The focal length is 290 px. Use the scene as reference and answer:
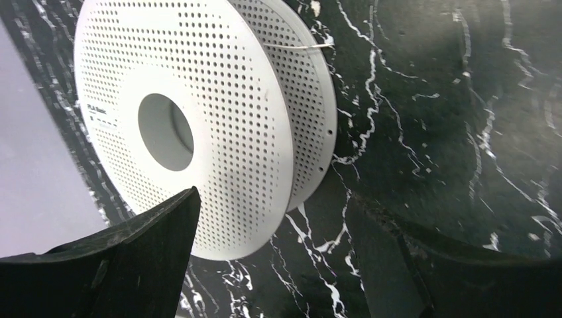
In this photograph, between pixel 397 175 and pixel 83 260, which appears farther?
pixel 397 175

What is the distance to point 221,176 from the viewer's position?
17.8 cm

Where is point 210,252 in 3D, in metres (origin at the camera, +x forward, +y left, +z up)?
(0.213, 0.049, -0.067)

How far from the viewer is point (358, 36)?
172 millimetres

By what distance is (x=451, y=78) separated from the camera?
0.511 feet

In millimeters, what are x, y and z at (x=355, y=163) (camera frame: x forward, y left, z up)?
(203, -56, -1)

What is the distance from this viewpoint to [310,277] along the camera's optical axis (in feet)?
0.879

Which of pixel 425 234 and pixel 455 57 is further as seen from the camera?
pixel 455 57

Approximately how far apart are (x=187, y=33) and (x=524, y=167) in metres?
0.195

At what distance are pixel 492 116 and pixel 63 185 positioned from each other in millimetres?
557

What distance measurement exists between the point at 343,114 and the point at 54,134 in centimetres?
46.0

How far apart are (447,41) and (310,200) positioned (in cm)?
14.2

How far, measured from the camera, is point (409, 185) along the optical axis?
0.620 ft

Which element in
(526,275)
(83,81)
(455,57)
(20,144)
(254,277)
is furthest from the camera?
(20,144)

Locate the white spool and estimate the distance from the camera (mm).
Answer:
(219, 132), 165 mm

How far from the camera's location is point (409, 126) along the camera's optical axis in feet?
0.576

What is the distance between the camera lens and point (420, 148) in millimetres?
177

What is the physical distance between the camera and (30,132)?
0.433 m
